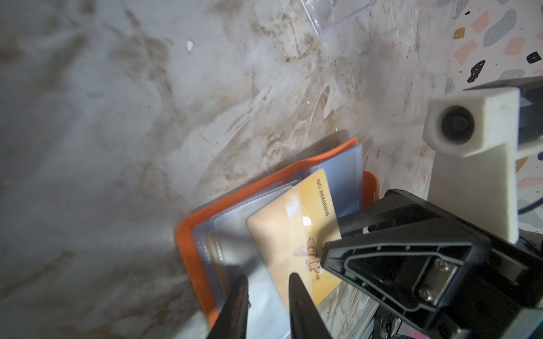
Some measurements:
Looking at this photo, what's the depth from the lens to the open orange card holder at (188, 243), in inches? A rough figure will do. Looks like 3 inches.
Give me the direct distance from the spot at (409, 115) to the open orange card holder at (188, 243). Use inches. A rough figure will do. I'd say 13 inches.
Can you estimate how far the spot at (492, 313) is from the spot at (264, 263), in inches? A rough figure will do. About 5 inches, straight-line.
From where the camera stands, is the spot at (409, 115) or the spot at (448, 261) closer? That's the spot at (448, 261).
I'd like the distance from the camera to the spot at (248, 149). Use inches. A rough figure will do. Around 4 inches.
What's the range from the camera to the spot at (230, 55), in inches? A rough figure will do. About 3 inches from the camera.
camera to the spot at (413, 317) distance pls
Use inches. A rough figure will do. 5 inches from the camera.
